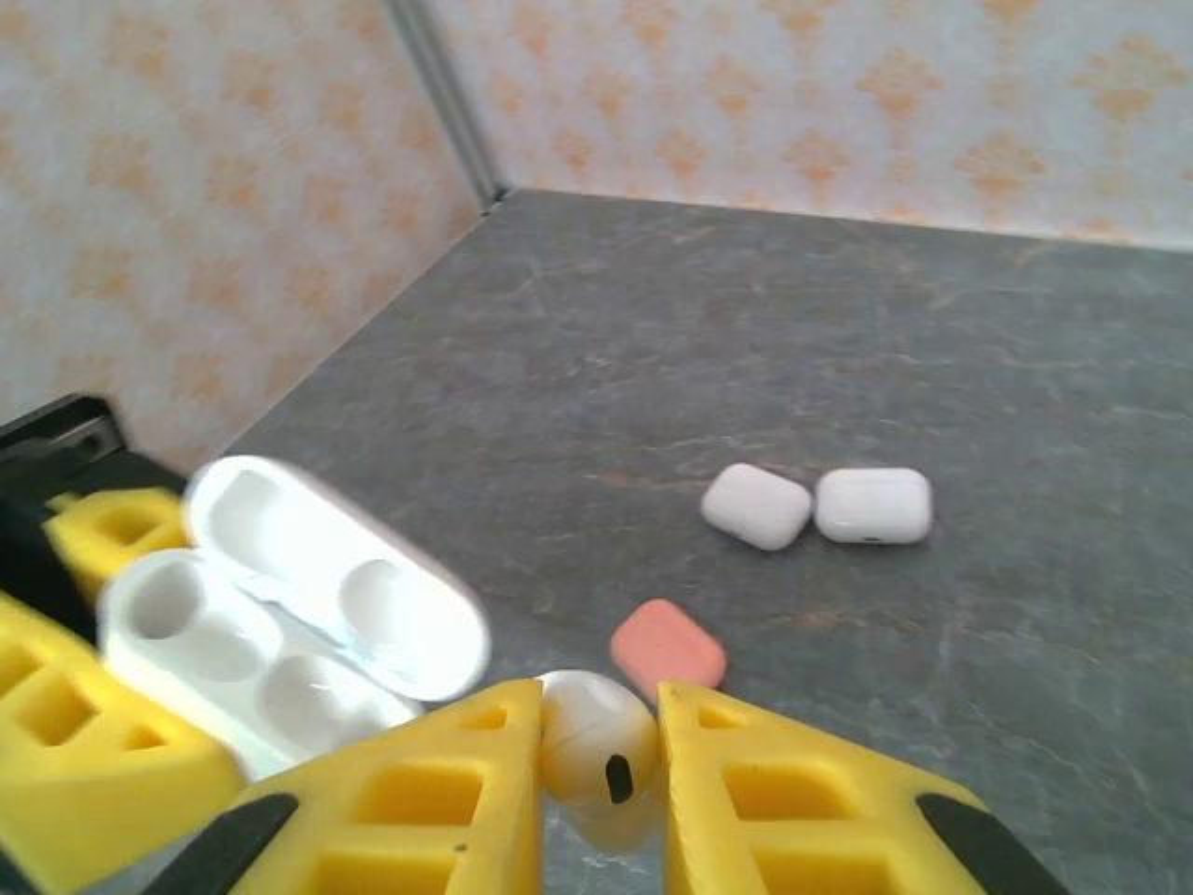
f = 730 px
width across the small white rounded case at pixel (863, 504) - 6 cm
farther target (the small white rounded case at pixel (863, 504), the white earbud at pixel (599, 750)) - The small white rounded case
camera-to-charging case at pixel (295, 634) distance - 13 cm
